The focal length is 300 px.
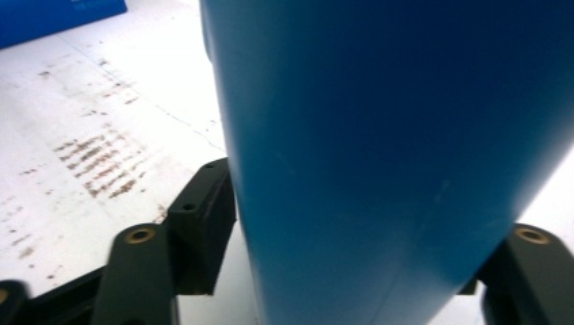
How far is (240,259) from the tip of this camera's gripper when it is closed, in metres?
0.07

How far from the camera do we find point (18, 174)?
188 millimetres

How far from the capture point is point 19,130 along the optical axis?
0.711ft

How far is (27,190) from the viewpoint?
180 mm

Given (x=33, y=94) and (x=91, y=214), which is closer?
(x=91, y=214)

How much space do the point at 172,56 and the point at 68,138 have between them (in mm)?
132

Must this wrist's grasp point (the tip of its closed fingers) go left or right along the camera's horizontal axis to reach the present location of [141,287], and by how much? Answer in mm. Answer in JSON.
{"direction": "left", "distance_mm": 35}

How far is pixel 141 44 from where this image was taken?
31.5 centimetres

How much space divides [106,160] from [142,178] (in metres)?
0.03

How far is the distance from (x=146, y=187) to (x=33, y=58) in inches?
8.99

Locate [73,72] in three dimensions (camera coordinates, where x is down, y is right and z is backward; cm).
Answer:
(-8.4, -19.9, -27.3)

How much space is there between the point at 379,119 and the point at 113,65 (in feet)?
1.04

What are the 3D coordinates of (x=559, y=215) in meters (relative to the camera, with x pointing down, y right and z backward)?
(0.032, 0.163, -0.174)

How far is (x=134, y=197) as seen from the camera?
0.581ft

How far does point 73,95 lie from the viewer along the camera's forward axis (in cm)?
24.9

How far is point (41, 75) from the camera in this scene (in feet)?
0.88

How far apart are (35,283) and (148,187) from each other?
0.07m

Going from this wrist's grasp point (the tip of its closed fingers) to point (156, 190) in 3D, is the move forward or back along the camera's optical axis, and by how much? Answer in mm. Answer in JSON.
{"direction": "forward", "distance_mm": 69}

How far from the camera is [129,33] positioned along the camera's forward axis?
332 mm

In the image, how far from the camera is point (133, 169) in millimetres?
192

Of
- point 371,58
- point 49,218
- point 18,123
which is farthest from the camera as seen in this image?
point 18,123

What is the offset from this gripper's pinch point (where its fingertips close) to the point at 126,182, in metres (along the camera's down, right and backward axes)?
(0.006, -0.110, -0.073)

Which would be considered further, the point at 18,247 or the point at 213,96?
the point at 213,96

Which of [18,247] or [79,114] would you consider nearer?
[18,247]

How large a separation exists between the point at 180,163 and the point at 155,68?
0.14m

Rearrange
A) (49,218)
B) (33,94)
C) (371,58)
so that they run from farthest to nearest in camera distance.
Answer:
(33,94), (49,218), (371,58)

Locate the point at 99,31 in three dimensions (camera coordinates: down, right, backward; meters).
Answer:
(-0.149, -0.214, -0.334)
